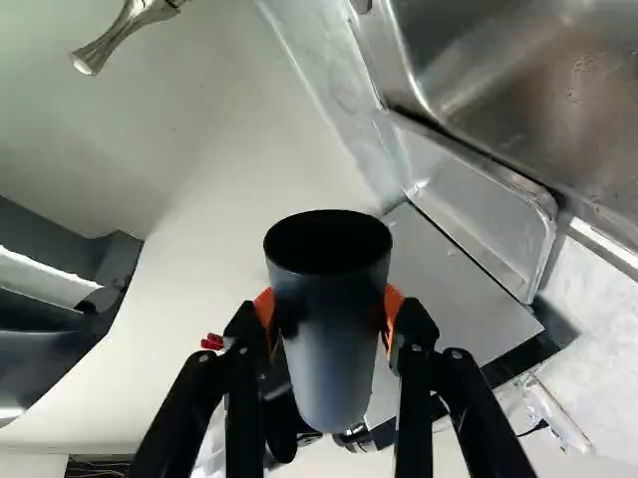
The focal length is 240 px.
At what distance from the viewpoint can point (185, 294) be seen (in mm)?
606

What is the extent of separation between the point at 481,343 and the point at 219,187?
0.51 m

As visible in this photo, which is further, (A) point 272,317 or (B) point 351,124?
(B) point 351,124

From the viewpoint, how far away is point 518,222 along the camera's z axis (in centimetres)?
27.7

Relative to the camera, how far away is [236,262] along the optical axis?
590 mm

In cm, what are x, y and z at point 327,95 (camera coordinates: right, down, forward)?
(0.0, -25.5, 39.2)

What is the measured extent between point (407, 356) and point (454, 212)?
1.354 ft

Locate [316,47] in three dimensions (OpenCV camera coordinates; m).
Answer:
(-0.016, -0.296, 0.344)

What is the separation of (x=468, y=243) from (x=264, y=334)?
40.3 cm

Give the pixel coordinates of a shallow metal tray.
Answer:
(473, 203)

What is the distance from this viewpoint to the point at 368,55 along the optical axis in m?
0.34

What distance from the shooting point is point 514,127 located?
242 mm

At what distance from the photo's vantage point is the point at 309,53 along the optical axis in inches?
13.68

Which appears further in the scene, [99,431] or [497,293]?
[99,431]

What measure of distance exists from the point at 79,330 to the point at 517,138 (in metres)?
0.57

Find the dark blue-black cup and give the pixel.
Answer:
[331,368]

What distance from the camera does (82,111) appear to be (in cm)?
32.4

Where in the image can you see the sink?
(538, 90)

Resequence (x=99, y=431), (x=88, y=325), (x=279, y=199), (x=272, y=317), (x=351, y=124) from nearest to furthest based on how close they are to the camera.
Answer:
(x=272, y=317) → (x=88, y=325) → (x=351, y=124) → (x=279, y=199) → (x=99, y=431)

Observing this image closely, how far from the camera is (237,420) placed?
0.09 meters
